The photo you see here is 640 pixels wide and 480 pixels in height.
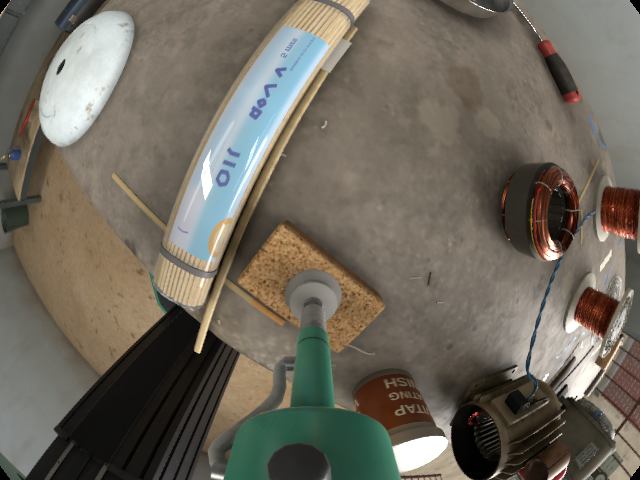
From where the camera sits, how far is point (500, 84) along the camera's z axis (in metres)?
0.172

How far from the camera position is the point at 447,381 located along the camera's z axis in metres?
0.249

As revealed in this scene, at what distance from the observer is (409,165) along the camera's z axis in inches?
7.58

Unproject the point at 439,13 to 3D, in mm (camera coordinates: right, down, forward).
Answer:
(136, -257, 154)

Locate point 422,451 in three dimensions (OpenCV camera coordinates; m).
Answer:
(0.096, 0.199, 0.143)

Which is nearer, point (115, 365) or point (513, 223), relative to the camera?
point (513, 223)

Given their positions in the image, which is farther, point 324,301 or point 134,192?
point 134,192

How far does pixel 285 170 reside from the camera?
0.192 m

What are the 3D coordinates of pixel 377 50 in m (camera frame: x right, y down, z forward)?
(0.054, -0.179, 0.168)

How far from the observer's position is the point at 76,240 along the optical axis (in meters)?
0.944

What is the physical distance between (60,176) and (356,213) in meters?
1.943

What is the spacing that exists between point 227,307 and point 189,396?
30.5 cm

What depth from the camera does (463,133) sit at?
18.6cm

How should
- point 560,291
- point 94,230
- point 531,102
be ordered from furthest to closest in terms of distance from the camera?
point 94,230 > point 560,291 > point 531,102

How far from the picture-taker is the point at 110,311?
104.6 centimetres

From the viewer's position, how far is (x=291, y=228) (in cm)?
18.2

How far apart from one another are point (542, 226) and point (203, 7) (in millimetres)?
412

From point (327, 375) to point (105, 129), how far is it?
12.77 inches

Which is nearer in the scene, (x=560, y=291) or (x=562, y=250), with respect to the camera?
(x=562, y=250)

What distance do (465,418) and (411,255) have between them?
1.021ft

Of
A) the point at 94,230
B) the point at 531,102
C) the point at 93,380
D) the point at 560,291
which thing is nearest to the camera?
the point at 531,102

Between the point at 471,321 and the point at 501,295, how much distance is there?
51 millimetres

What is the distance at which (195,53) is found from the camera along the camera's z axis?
0.162 m
